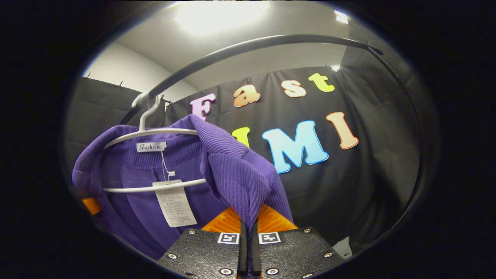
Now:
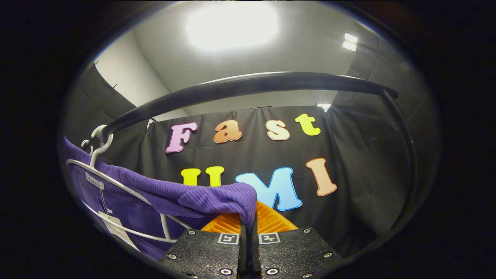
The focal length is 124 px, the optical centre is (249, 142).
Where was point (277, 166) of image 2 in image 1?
[300, 120]
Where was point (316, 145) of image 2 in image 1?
[333, 100]
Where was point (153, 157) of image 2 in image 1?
hidden
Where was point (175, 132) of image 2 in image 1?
[195, 106]
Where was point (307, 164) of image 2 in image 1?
[327, 117]
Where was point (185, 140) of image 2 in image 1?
[206, 111]
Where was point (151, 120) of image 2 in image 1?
[167, 103]
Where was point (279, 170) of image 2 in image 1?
[302, 123]
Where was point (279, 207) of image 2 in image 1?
[307, 160]
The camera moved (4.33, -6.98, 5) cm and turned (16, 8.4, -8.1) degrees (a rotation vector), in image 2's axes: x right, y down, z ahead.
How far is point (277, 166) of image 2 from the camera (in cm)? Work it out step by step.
Same point in image 1: (300, 120)
Lens distortion: too large to triangulate
Depth by eye ≈ 74.5 cm
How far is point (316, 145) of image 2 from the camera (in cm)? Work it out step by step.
Same point in image 1: (333, 100)
Lens distortion: too large to triangulate
Depth by eye ≈ 83.0 cm
